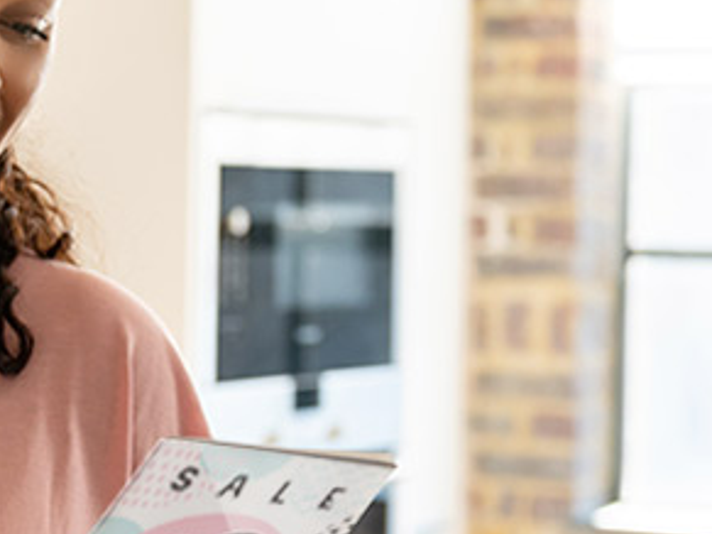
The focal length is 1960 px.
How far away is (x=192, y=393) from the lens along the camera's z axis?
971 mm

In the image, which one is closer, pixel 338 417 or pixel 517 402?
pixel 338 417

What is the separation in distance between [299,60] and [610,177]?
126 centimetres

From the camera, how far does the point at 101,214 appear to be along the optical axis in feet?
3.41

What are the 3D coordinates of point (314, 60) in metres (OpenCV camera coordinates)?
(-0.07, -0.35, 3.37)

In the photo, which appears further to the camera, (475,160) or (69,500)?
(475,160)

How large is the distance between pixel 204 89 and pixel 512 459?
158cm

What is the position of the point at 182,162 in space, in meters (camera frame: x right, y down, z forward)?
(-0.17, -0.10, 1.88)

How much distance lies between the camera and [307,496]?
0.77 metres

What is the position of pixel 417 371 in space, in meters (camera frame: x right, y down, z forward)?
(0.13, 0.21, 4.06)

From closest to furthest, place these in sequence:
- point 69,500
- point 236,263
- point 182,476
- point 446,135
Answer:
point 182,476 < point 69,500 < point 236,263 < point 446,135

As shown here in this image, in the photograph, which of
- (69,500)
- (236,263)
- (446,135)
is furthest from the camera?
(446,135)

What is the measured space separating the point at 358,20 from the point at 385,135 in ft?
0.70

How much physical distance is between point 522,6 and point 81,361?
3468mm

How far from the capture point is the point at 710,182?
437 cm

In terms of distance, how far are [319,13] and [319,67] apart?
0.31 feet

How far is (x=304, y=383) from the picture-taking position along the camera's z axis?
3291 mm

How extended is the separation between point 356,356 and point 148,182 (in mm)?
1465

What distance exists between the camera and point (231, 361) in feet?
10.1

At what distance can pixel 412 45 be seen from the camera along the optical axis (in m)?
3.91

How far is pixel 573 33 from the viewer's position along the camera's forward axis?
4.25 metres

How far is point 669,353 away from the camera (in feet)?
14.3

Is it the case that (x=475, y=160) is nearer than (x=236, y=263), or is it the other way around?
(x=236, y=263)
